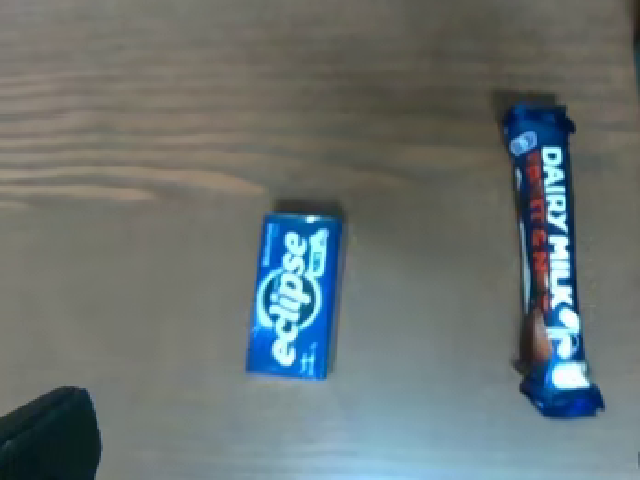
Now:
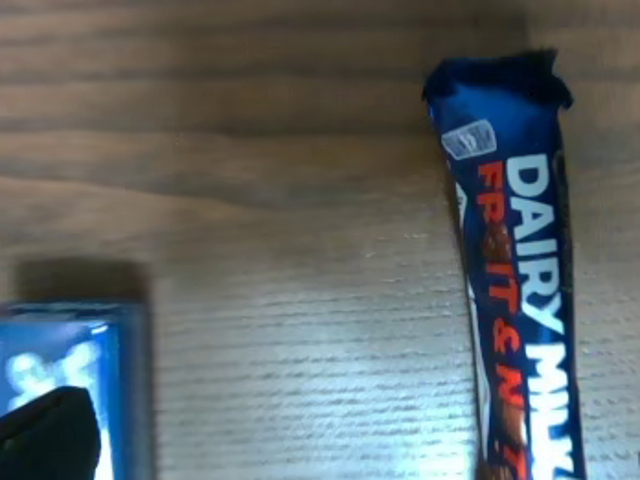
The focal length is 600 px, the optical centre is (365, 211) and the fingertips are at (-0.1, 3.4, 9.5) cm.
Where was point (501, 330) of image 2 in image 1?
[536, 233]
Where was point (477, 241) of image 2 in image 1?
[525, 192]
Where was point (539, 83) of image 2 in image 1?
[560, 120]
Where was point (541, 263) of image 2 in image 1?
[557, 196]
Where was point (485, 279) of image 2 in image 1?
[529, 210]
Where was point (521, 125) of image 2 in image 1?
[549, 136]
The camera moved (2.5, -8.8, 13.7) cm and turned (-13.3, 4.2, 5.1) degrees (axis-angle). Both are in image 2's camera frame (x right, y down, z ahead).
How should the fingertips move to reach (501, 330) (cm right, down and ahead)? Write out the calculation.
Match in image 1: (536, 233)
Lens distortion: small
Corrected for the turn = (536, 233) rotated by (13.3, -4.2, -5.1) degrees = (487, 80)
Disparity in y = 80 - 330 = -250 px
Pixels from centre = 80 - 211 = -131 px
Depth = (focal length * move down - pixels from centre * move ahead) / disparity = (600 * (-8.8) - (-131) * 13.7) / (-250) = (-5280 - (-1794.7)) / (-250) = -3485.3 / (-250) = 13.9 cm
Right of the camera = (x - centre x) * depth / focal length = (501 - 365) * 13.9 / 600 = 3.2 cm
Down from the camera = (y - centre y) * depth / focal length = (330 - 211) * 13.9 / 600 = 2.8 cm
From the fingertips = (right, down, depth) - fingertips = (3.2, 2.8, 13.9) - (-0.1, 3.4, 9.5) = (3.3, -0.6, 4.4) cm
Between the fingers? no
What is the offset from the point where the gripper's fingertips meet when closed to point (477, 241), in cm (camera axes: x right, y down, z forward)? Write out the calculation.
Match in image 1: (525, 192)
Lens distortion: small
Corrected for the turn = (525, 192) rotated by (13.3, -4.2, -5.1) degrees = (475, 38)
Disparity in y = 38 - 241 = -203 px
Pixels from centre = 38 - 211 = -173 px
Depth = (focal length * move down - pixels from centre * move ahead) / disparity = (600 * (-8.8) - (-173) * 13.7) / (-203) = (-5280 - (-2370.1)) / (-203) = -2909.9 / (-203) = 14.3 cm
Right of the camera = (x - centre x) * depth / focal length = (477 - 365) * 14.3 / 600 = 2.7 cm
Down from the camera = (y - centre y) * depth / focal length = (241 - 211) * 14.3 / 600 = 0.7 cm
From the fingertips = (right, down, depth) - fingertips = (2.7, 0.7, 14.3) - (-0.1, 3.4, 9.5) = (2.8, -2.7, 4.8) cm
Between the fingers? no
